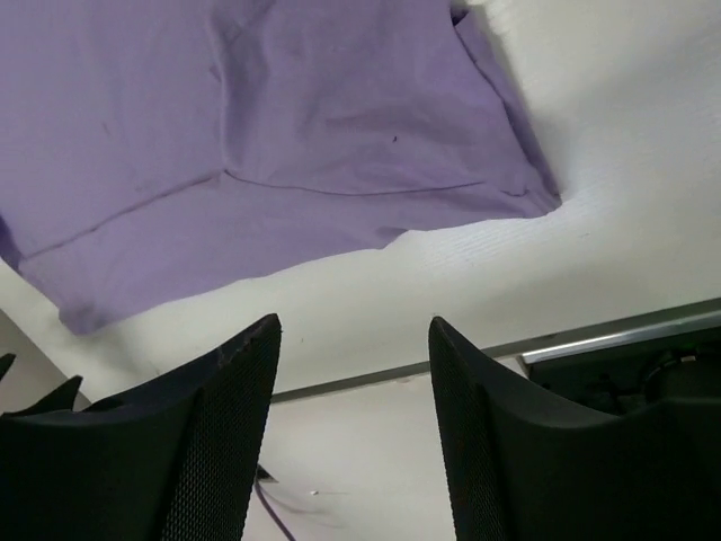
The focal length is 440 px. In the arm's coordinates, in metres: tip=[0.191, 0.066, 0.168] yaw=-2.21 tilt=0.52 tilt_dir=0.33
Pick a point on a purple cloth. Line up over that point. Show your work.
Purple cloth: pixel (196, 145)
Where the gripper would land: (470, 172)
Offset right in the picture ≈ -0.215 m
Offset up in the picture ≈ -0.011 m (as if seen from straight overhead; perspective puts the point's pixel above the landing spot)
Picture right, in the arm's axes = (cos(yaw), sin(yaw)) = (cos(-2.21), sin(-2.21)) = (-0.597, -0.803)
Picture up, in the arm's axes = (-sin(yaw), cos(yaw)) = (0.803, -0.597)
Move = offset right · picture right + offset up · picture up = -0.215 · (-0.597, -0.803) + (-0.011) · (0.803, -0.597) = (0.120, 0.179) m
Goal = tip + move = (0.191, 0.066) + (0.120, 0.179) = (0.311, 0.245) m
Distance to move = √(0.120² + 0.179²) = 0.216 m
Lined up before moving (within 0.02 m)? 0.216 ≥ 0.02, so no
